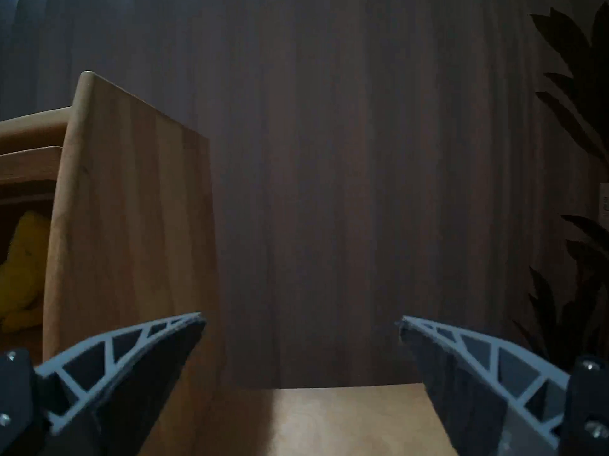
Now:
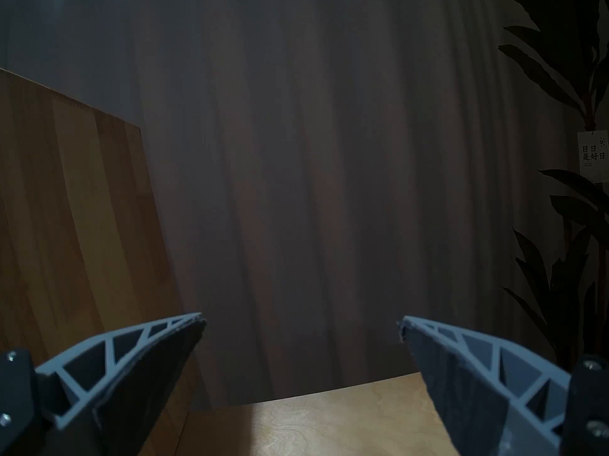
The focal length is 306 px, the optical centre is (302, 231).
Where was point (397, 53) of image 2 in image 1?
[439, 87]
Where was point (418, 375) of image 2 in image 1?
[420, 384]
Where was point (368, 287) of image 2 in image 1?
[383, 303]
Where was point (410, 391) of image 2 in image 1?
[412, 397]
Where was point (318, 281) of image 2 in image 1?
[337, 291]
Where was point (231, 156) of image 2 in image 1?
[273, 165]
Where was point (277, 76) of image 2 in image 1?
[324, 97]
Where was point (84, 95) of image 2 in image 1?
[144, 91]
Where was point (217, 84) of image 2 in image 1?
[268, 98]
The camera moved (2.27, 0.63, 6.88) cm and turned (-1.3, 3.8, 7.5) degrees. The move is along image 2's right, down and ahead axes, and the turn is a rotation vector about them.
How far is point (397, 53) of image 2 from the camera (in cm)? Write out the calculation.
Match in image 1: (439, 87)
Lens distortion: too large to triangulate
Depth ~ 86.1 cm
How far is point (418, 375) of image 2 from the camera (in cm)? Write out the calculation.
Match in image 1: (420, 384)
Lens distortion: too large to triangulate
Depth ~ 40.4 cm
